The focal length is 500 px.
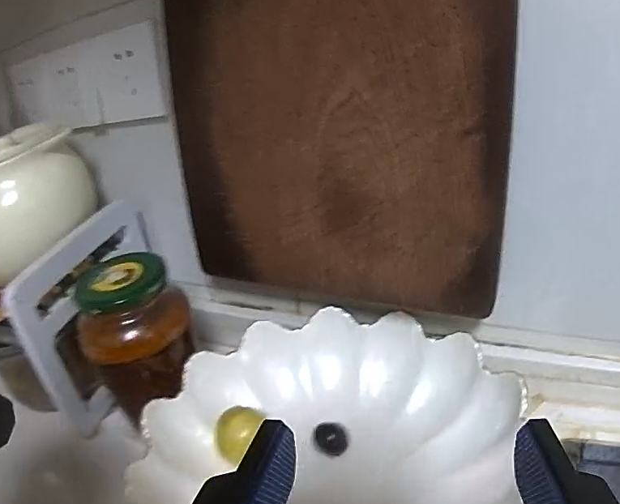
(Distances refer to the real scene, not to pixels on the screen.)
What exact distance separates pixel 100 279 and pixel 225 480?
336 mm

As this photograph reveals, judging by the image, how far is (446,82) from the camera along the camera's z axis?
0.973 feet

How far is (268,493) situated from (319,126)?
0.959 feet

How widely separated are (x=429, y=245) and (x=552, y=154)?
11.1 centimetres

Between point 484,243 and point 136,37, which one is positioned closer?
point 484,243

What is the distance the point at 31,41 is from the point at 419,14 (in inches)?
17.49

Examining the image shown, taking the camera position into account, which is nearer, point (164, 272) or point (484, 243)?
point (484, 243)

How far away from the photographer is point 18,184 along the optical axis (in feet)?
1.285

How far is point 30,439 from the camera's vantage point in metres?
0.433

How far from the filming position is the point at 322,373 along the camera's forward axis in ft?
1.394

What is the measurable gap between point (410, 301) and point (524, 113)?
0.167 metres

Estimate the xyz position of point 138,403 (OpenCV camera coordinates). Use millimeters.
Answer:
(-148, 122, 391)

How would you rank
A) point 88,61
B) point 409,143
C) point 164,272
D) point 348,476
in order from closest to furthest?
point 409,143
point 348,476
point 164,272
point 88,61

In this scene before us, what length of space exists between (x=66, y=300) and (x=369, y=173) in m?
0.278

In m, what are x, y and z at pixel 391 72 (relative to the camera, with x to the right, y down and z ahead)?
(0.050, -0.118, 0.310)

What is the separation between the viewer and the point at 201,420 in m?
0.382

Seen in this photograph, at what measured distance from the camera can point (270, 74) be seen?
1.145 feet

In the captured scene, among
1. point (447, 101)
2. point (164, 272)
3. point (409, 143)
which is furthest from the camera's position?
point (164, 272)

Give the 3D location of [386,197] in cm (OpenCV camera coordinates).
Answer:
(5.4, -3.9, 35.2)

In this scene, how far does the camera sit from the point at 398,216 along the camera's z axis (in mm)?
355

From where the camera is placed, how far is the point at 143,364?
373mm

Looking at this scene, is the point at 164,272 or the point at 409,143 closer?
the point at 409,143

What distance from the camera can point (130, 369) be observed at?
0.373 meters
